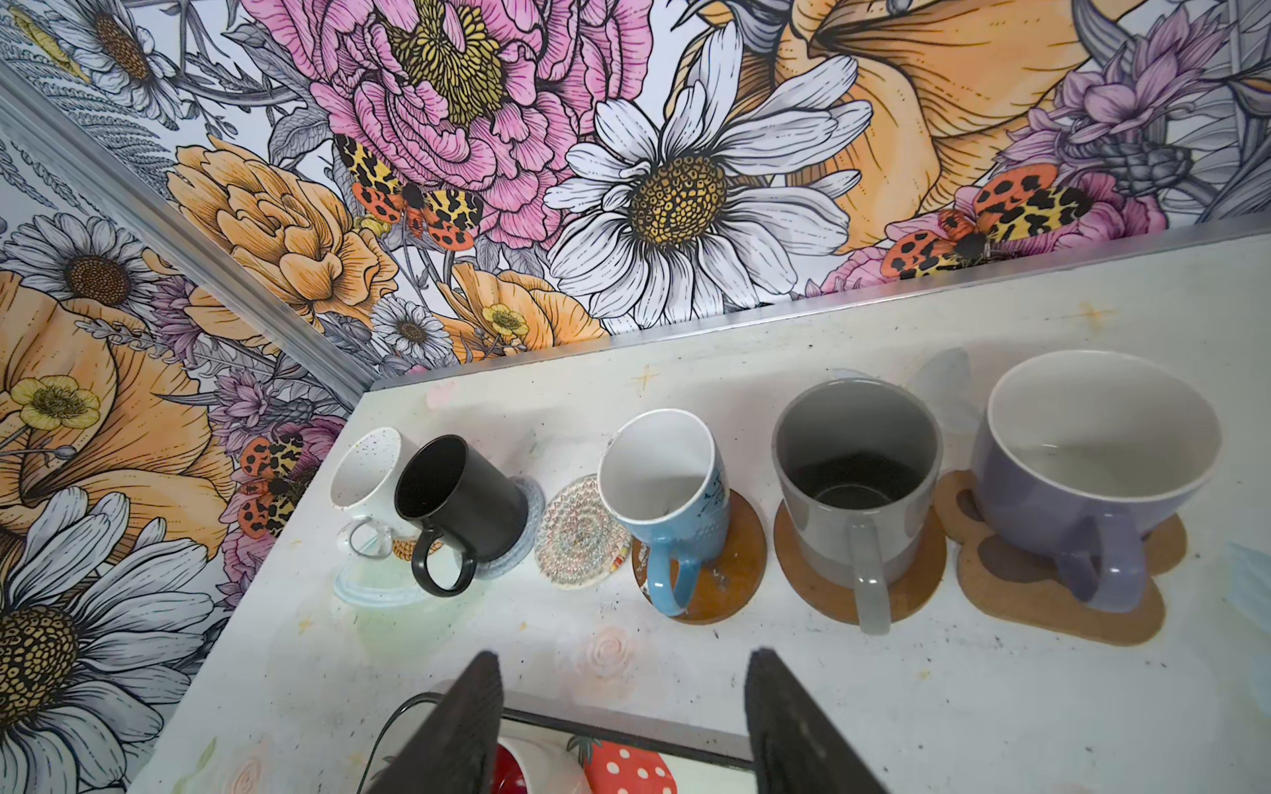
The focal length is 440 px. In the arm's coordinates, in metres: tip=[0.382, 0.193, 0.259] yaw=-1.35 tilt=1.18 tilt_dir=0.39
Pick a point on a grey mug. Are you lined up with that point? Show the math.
Grey mug: at (858, 448)
Going straight down, the gripper lands at: (780, 758)
Gap right in the picture ≈ 0.093 m
Gap up in the picture ≈ 0.150 m
Picture right, in the arm's axes = (cos(yaw), sin(yaw)) = (cos(-1.35), sin(-1.35)) = (0.219, -0.976)
Picture up, in the arm's axes = (-sin(yaw), cos(yaw)) = (0.976, 0.219)
Move = gap right · picture right + gap up · picture up = 0.093 · (0.219, -0.976) + 0.150 · (0.976, 0.219) = (0.167, -0.058) m
Target = tip + move = (0.382, 0.193) + (0.167, -0.058) = (0.549, 0.135) m
Distance to move = √(0.167² + (-0.058)²) = 0.177 m
Lined up (within 0.02 m)? 0.177 ≥ 0.02, so no
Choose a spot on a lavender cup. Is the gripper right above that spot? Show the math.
Lavender cup: at (1101, 437)
Going straight down, the gripper lands at: (780, 758)
Gap right in the picture ≈ 0.223 m
Gap up in the picture ≈ 0.136 m
Picture right, in the arm's axes = (cos(yaw), sin(yaw)) = (cos(-1.35), sin(-1.35)) = (0.219, -0.976)
Picture up, in the arm's axes = (-sin(yaw), cos(yaw)) = (0.976, 0.219)
Move = gap right · picture right + gap up · picture up = 0.223 · (0.219, -0.976) + 0.136 · (0.976, 0.219) = (0.182, -0.188) m
Target = tip + move = (0.382, 0.193) + (0.182, -0.188) = (0.564, 0.005) m
Distance to move = √(0.182² + (-0.188)²) = 0.262 m
Lined up (within 0.02 m)? 0.262 ≥ 0.02, so no
